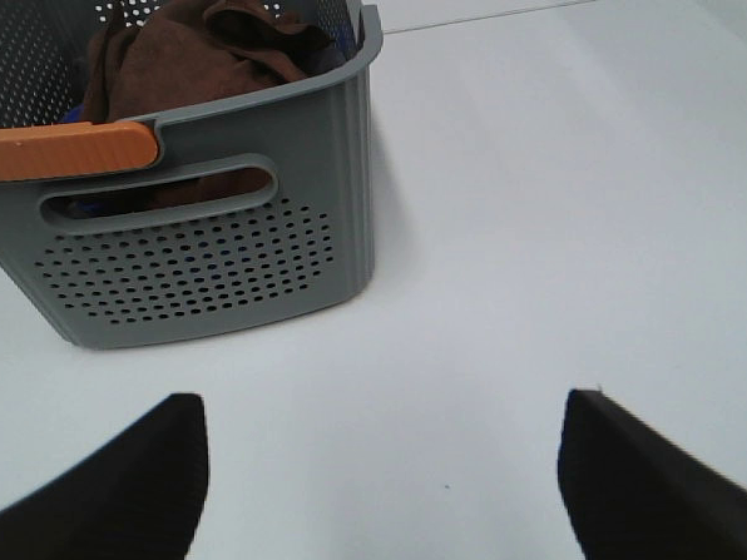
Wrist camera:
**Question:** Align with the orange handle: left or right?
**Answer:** Left!

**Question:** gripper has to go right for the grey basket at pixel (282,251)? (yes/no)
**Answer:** no

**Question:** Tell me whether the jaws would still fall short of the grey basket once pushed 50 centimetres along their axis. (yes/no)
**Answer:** no

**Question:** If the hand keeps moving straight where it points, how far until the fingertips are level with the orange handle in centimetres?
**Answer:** 18.6 centimetres ahead.

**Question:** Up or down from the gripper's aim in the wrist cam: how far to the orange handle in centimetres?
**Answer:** Jog 2.4 centimetres up.

